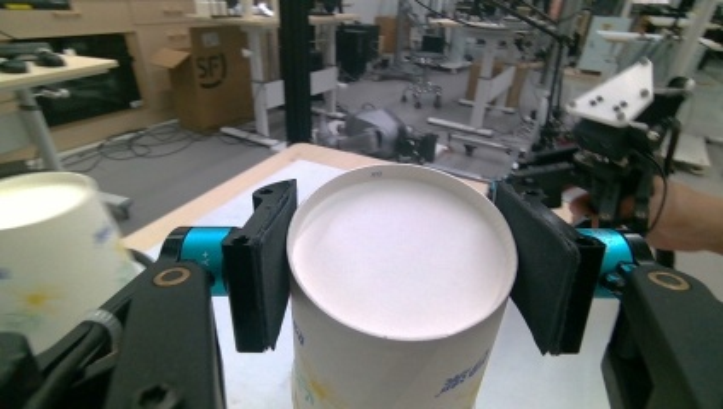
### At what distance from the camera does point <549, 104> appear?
1.615 m, roughly.

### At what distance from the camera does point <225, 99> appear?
2.478 m, roughly.

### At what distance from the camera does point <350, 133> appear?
2.155 m, roughly.

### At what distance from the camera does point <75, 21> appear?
1.991 m, roughly.

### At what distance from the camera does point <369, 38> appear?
4.260 m, roughly.

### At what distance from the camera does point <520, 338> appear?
0.344 m, roughly.

